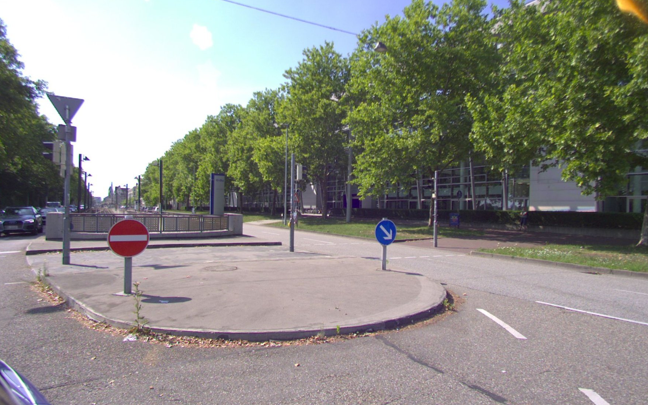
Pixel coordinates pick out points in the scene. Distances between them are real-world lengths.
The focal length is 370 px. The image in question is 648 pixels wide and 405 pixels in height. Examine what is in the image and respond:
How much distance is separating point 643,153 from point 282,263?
1559 centimetres

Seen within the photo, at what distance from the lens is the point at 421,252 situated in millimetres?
15450

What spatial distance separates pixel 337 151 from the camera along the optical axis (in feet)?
114

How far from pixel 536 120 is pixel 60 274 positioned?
17840 millimetres

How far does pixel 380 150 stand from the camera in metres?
23.5

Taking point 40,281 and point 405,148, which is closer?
point 40,281

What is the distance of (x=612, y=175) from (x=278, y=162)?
25995 mm

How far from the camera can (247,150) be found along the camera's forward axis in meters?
43.5

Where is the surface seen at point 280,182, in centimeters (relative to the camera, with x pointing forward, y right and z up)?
(4065, -481, 218)

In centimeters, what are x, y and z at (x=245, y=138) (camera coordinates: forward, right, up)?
(4770, -1018, 812)

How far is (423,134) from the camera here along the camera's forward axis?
870 inches

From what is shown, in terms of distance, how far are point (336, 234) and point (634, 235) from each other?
17.8 metres

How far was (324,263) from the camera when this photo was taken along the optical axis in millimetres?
9509

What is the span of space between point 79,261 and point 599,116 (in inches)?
752

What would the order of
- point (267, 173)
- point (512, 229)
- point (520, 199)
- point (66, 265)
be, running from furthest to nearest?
point (520, 199)
point (267, 173)
point (512, 229)
point (66, 265)

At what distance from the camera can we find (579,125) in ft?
47.1

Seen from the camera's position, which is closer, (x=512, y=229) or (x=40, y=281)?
(x=40, y=281)

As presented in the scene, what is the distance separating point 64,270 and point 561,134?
16.9 metres

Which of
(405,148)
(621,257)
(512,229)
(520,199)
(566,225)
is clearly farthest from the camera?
(520,199)

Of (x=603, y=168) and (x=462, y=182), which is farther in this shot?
(x=462, y=182)

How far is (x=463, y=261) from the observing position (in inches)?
504

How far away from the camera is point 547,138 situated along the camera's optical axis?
15149 millimetres

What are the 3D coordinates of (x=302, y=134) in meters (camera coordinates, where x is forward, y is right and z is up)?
(35.11, -2.10, 6.29)
